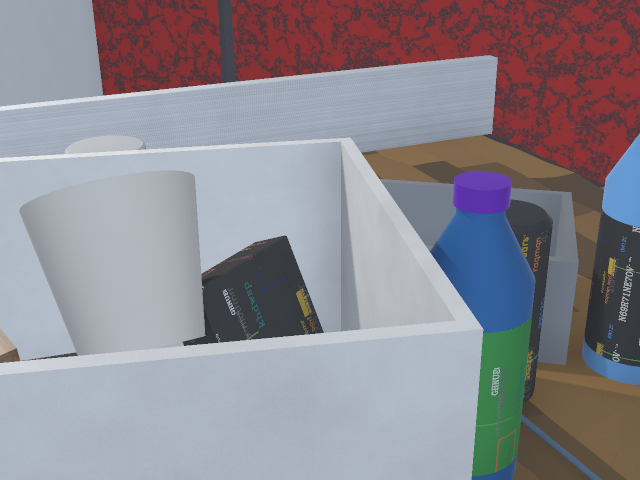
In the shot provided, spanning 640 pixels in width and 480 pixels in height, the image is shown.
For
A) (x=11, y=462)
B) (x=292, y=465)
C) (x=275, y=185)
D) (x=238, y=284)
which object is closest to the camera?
(x=11, y=462)

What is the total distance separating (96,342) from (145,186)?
7.7 cm

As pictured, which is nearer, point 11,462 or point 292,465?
point 11,462

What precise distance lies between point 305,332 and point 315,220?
0.09m

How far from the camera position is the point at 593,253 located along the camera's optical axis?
30.66 inches

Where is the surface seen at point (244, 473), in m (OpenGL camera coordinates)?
(-0.030, -0.092, -0.322)

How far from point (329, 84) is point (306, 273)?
1.678ft

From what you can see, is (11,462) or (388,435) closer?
(11,462)

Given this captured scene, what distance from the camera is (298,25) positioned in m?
3.59

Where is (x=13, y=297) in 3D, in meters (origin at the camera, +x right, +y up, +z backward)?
(-0.204, -0.038, -0.546)

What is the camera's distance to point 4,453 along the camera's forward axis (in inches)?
11.84

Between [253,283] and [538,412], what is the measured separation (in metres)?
0.22

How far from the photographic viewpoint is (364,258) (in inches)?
19.31

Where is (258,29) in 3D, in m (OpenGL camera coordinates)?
(-0.277, 0.949, -3.691)

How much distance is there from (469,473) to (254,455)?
0.09 m

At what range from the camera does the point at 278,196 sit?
54.8 centimetres

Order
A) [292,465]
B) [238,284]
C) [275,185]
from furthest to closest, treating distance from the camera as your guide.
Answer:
[275,185] > [238,284] > [292,465]

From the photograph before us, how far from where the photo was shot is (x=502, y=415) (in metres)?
0.46

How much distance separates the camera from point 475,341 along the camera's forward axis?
0.32 m

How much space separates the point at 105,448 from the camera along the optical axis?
1.007 feet

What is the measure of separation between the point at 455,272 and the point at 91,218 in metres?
0.19

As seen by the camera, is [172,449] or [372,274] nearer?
[172,449]

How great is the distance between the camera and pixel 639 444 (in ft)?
1.69
